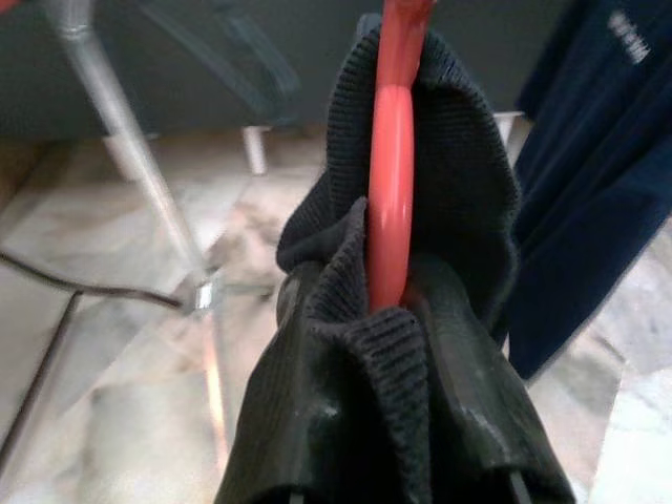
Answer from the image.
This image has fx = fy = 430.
[request] From the camera's point of view, how much farther is the spot at pixel (228, 252) than the spot at pixel (423, 145) (centimetres)?
[reply] About 99.3 centimetres
[request] Which one is closer up, the spot at pixel (442, 96) or the spot at pixel (25, 441)?
[reply] The spot at pixel (442, 96)
[request] Does the spot at pixel (613, 485) lie farther from the camera than the spot at pixel (379, 97)?
[reply] Yes
[request] How far does the camera sit from the spot at pixel (350, 102) (centimetres)?
[reply] About 8.1 centimetres
